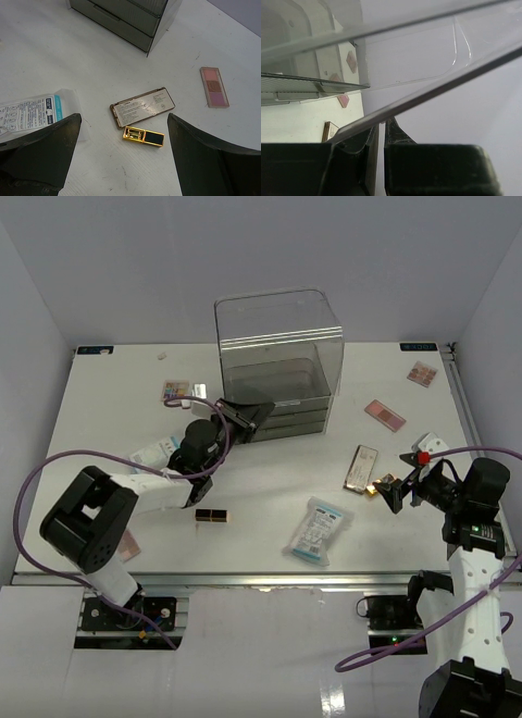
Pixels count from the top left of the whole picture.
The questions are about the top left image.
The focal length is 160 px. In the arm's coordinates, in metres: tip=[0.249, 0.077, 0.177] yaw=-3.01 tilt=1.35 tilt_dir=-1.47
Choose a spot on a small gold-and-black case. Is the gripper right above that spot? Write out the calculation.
Small gold-and-black case: at (143, 136)
Going straight down, the gripper lands at: (113, 147)
Offset right in the image ≈ 0.052 m
Offset up in the image ≈ 0.018 m
Image right, in the arm's axes = (cos(yaw), sin(yaw)) = (cos(-3.01), sin(-3.01)) = (-0.991, -0.131)
Image up, in the arm's axes = (-sin(yaw), cos(yaw)) = (0.131, -0.991)
Move = offset right × image right + offset up × image up = 0.052 × (-0.991, -0.131) + 0.018 × (0.131, -0.991) = (-0.049, -0.025) m
Target = tip + move = (0.249, 0.077) + (-0.049, -0.025) = (0.200, 0.052) m
Distance to move = √((-0.049)² + (-0.025)²) = 0.055 m
Lined up (within 0.02 m)? 0.055 ≥ 0.02, so no
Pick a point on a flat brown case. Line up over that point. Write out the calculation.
Flat brown case: at (142, 107)
Going straight down, the gripper lands at: (113, 147)
Offset right in the image ≈ 0.053 m
Offset up in the image ≈ 0.079 m
Image right, in the arm's axes = (cos(yaw), sin(yaw)) = (cos(-3.01), sin(-3.01)) = (-0.991, -0.131)
Image up, in the arm's axes = (-sin(yaw), cos(yaw)) = (0.131, -0.991)
Move = offset right × image right + offset up × image up = 0.053 × (-0.991, -0.131) + 0.079 × (0.131, -0.991) = (-0.042, -0.085) m
Target = tip + move = (0.249, 0.077) + (-0.042, -0.085) = (0.207, -0.008) m
Distance to move = √((-0.042)² + (-0.085)²) = 0.095 m
Lined up before the move (within 0.02 m)? 0.095 ≥ 0.02, so no
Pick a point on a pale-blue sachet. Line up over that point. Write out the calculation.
Pale-blue sachet: at (30, 112)
Going straight down, the gripper lands at: (113, 147)
Offset right in the image ≈ -0.138 m
Offset up in the image ≈ 0.044 m
Image right, in the arm's axes = (cos(yaw), sin(yaw)) = (cos(-3.01), sin(-3.01)) = (-0.991, -0.131)
Image up, in the arm's axes = (-sin(yaw), cos(yaw)) = (0.131, -0.991)
Move = offset right × image right + offset up × image up = -0.138 × (-0.991, -0.131) + 0.044 × (0.131, -0.991) = (0.143, -0.026) m
Target = tip + move = (0.249, 0.077) + (0.143, -0.026) = (0.392, 0.051) m
Distance to move = √(0.143² + (-0.026)²) = 0.145 m
Lined up before the move (within 0.02 m)? 0.145 ≥ 0.02, so no
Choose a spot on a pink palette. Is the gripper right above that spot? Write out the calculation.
Pink palette: at (215, 87)
Going straight down, the gripper lands at: (113, 147)
Offset right in the image ≈ 0.229 m
Offset up in the image ≈ 0.144 m
Image right, in the arm's axes = (cos(yaw), sin(yaw)) = (cos(-3.01), sin(-3.01)) = (-0.991, -0.131)
Image up, in the arm's axes = (-sin(yaw), cos(yaw)) = (0.131, -0.991)
Move = offset right × image right + offset up × image up = 0.229 × (-0.991, -0.131) + 0.144 × (0.131, -0.991) = (-0.208, -0.173) m
Target = tip + move = (0.249, 0.077) + (-0.208, -0.173) = (0.041, -0.096) m
Distance to move = √((-0.208)² + (-0.173)²) = 0.271 m
Lined up (within 0.02 m)? 0.271 ≥ 0.02, so no
